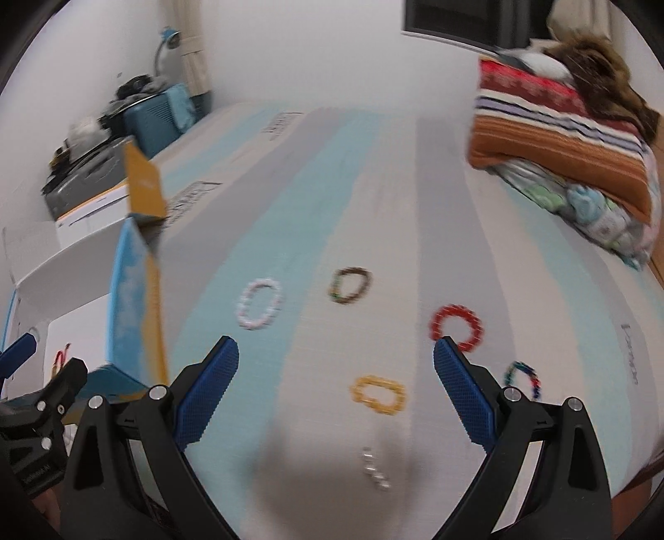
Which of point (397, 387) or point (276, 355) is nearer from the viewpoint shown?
point (397, 387)

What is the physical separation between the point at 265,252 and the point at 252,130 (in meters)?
0.706

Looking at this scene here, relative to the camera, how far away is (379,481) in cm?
18.2

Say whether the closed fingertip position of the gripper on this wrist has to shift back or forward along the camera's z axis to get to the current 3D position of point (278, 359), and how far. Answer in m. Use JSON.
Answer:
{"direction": "forward", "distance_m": 0.141}

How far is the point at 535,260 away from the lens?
0.405m

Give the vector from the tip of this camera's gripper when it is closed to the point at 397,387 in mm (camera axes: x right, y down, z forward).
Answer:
(61, 88, 120)

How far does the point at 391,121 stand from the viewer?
34.36 inches

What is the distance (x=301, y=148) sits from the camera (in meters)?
0.710

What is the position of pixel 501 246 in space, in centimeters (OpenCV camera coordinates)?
(31.8, -4.9, 42.9)

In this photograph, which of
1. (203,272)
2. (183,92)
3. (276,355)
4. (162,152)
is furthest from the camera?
(183,92)

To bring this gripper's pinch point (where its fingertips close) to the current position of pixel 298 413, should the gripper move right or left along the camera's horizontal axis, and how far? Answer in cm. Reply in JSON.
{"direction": "left", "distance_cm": 4.3}

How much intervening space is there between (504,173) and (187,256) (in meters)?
0.877

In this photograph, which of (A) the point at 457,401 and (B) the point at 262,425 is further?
(B) the point at 262,425

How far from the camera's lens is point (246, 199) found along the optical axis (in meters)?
0.509

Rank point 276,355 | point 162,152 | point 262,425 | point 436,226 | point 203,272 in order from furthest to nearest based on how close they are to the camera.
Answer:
point 162,152 → point 436,226 → point 203,272 → point 276,355 → point 262,425

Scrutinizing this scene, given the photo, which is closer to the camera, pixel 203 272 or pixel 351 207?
pixel 203 272

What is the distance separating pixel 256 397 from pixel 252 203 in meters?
0.389

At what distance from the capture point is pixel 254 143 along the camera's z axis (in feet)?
2.479

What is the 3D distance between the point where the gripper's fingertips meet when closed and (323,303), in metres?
0.198

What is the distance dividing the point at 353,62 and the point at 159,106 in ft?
2.855

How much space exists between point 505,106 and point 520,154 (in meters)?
0.164

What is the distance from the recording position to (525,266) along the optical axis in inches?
15.33

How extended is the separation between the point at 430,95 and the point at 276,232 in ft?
3.103

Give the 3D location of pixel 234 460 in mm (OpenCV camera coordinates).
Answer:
(-106, 192, 190)

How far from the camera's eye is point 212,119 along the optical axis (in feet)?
3.060

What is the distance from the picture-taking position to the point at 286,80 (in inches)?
36.53

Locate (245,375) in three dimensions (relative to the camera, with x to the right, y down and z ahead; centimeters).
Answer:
(-10.4, 11.6, 25.5)
